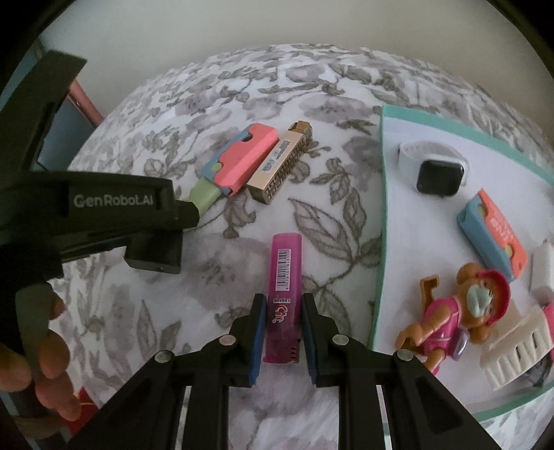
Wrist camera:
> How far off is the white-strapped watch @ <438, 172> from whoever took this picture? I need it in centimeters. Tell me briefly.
The white-strapped watch @ <438, 172> sits about 11.2 cm away.
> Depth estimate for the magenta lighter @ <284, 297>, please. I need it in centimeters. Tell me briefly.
The depth is 11.3 cm.
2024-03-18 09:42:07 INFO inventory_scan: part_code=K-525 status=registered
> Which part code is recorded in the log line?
The recorded part code is K-525.
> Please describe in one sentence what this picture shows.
A black gripper is positioned over a magenta object on a grey leaf-patterned cloth, with two other small items beyond it and a white tray of assorted objects to the right.
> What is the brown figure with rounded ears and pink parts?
A small toy animal
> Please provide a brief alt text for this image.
A black gripper reaches for a small item on a patterned cloth beside a tray of objects.
